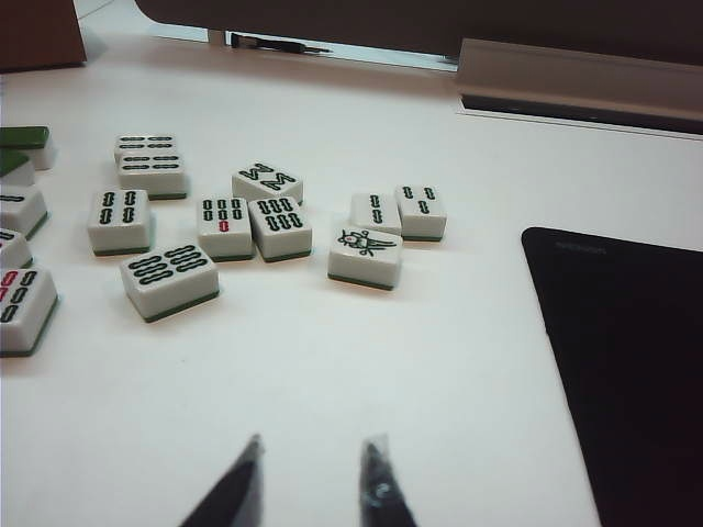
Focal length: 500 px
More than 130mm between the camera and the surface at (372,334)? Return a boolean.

true

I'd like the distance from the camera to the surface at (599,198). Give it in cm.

44.6cm

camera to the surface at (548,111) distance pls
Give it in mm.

616mm

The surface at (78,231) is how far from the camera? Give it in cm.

33.2cm

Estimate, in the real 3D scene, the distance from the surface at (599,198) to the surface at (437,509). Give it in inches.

13.4in

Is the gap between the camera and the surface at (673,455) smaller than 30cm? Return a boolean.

true

